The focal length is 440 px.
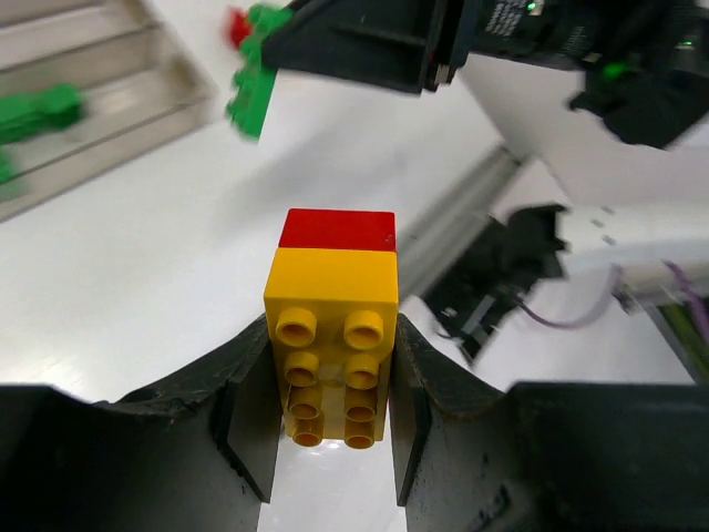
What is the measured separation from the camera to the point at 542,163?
74.0 centimetres

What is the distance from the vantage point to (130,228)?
1.303 ft

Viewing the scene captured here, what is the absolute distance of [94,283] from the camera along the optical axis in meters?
0.37

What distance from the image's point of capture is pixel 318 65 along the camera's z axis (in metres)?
0.21

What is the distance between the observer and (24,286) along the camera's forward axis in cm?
34.6

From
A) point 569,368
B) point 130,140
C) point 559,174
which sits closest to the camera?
point 130,140

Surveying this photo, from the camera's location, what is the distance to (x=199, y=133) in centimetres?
45.7

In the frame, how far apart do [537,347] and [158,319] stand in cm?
50.5

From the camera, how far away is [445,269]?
0.57m

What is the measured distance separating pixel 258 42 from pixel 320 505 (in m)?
0.39

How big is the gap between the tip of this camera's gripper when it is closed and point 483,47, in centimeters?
18.7

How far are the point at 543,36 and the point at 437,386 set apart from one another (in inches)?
9.52

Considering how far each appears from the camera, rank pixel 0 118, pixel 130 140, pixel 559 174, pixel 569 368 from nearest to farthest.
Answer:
pixel 0 118
pixel 130 140
pixel 569 368
pixel 559 174

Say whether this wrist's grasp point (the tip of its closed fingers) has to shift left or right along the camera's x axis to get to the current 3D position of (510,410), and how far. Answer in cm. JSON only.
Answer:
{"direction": "right", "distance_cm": 2.0}

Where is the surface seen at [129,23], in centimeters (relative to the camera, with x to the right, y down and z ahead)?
(-22.5, -24.6, 42.9)

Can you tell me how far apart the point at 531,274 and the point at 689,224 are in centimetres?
14.8

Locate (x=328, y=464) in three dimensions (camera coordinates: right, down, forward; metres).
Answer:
(-0.026, 0.192, 0.426)

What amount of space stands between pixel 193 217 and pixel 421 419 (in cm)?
40.1

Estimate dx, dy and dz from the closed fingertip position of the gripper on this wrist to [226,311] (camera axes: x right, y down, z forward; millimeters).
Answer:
(-118, 24, 272)

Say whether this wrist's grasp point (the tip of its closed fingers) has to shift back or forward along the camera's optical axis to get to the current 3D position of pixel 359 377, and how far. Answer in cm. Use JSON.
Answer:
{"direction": "back", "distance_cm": 3.0}

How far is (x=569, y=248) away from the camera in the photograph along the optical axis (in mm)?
446

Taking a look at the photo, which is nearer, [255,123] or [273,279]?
[273,279]

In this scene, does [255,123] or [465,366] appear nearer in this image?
[255,123]

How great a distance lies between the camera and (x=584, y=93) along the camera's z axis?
0.888 ft

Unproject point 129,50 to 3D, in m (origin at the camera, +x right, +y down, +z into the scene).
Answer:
(-0.216, -0.211, 0.413)

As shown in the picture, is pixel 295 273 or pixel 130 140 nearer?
pixel 295 273

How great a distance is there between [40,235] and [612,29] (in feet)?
1.44
